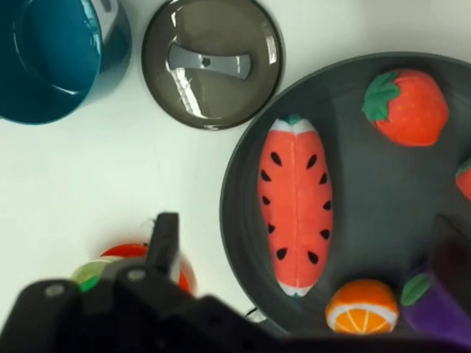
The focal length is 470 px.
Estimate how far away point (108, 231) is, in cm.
43.0
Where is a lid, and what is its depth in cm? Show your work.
Location: (212, 42)
Opposite edges: (161, 107), (261, 7)
Span in the image = √((261 − 161)² + (107 − 7)²) = 141 px
Actual span ≈ 11.0 cm
Distance = focal length × actual span / span in the image = 470 × 11.0 / 141 = 36.7 cm
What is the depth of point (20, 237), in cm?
45.1
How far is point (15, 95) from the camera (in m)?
0.362
